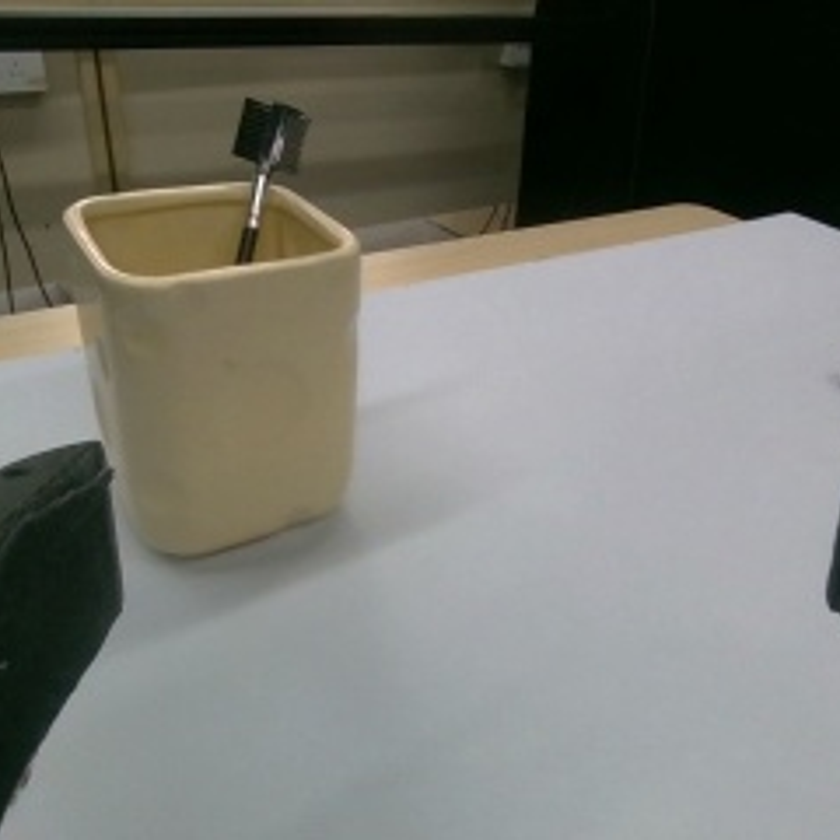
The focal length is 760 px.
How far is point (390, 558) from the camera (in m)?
0.278
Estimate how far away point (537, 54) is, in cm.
133.2
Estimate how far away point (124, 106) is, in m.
1.351
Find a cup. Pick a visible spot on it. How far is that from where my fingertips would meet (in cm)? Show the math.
Where the fingertips would meet: at (461, 470), depth ≈ 11.4 cm
Cup: at (218, 369), depth ≈ 22.8 cm
Forward = object depth − fingertip depth = 22.8 − 11.4 = 11.4 cm
Right of the fingertips ≈ -6.3 cm
Down from the fingertips ≈ -2.3 cm
Straight-line distance = √(forward² + right² + down²) = √(11.4² + (-6.3)² + (-2.3)²) = 13.2 cm
